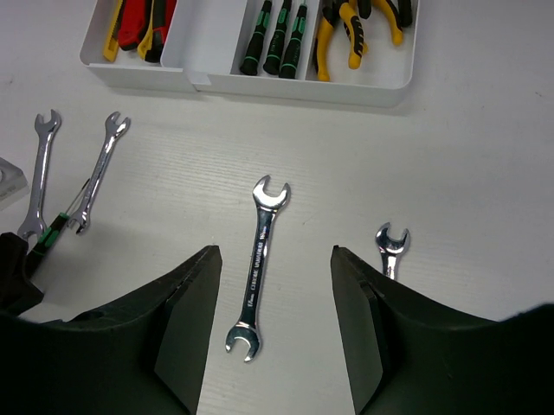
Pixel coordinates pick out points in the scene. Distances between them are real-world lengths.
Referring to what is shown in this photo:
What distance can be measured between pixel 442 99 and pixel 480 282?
0.602 feet

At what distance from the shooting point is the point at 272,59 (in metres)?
0.371

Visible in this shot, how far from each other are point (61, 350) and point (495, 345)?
0.056 metres

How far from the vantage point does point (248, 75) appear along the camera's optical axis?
382mm

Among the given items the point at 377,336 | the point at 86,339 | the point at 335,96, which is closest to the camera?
the point at 86,339

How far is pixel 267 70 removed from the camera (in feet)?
1.238

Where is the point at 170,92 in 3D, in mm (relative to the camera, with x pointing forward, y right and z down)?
(403, -123, -136)

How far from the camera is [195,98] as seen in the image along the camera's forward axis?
0.397 meters

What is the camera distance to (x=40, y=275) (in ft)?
1.245

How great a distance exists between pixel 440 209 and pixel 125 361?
32.3 centimetres

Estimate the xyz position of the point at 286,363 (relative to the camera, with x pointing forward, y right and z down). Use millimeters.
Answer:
(318, 12, 147)

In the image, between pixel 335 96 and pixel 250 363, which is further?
pixel 335 96

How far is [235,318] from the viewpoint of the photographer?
0.334 metres

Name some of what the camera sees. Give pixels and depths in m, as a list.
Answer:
- tray (295,86): 0.349 m

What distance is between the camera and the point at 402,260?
1.051 feet

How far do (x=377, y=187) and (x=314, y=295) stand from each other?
123 mm

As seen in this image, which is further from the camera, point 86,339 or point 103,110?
point 103,110

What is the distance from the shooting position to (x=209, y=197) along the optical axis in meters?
0.366
